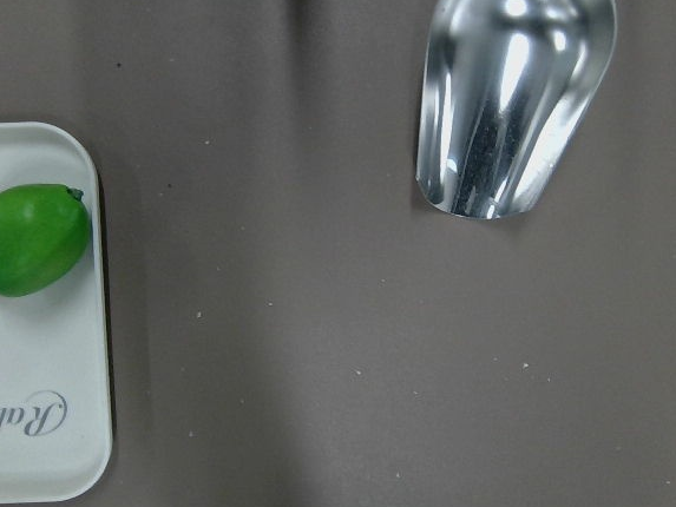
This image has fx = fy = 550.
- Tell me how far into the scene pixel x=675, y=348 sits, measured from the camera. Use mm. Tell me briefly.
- It's roughly 340mm from the lens.
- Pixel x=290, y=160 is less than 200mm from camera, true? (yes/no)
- no
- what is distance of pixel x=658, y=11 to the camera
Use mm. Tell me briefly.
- About 324mm from the camera.
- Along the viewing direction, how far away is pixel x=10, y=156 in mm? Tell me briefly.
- 318mm from the camera.
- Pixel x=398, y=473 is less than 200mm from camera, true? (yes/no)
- no
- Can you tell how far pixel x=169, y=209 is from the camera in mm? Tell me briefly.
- The camera is 325mm from pixel x=169, y=209.
